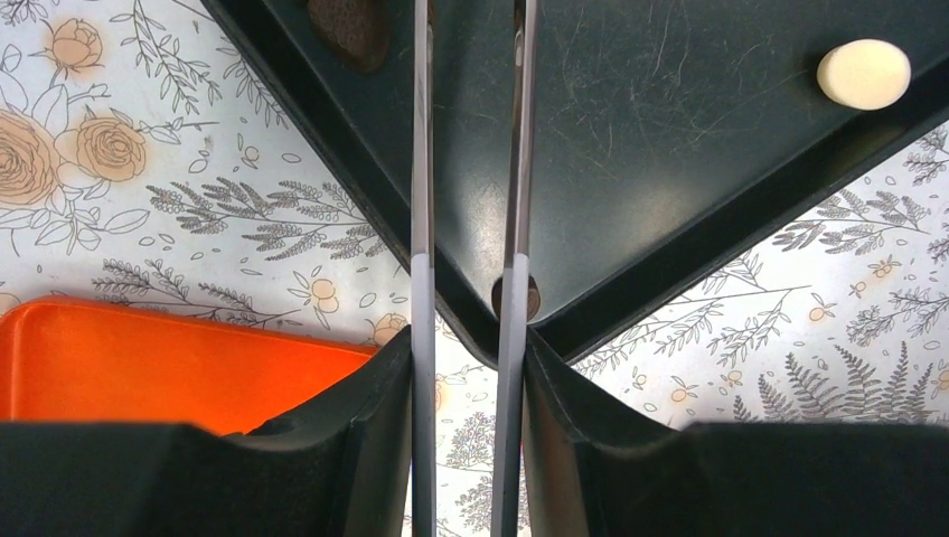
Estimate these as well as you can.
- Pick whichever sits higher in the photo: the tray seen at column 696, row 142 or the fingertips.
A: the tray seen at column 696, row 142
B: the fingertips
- A
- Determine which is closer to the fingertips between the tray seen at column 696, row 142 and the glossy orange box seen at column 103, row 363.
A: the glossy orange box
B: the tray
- B
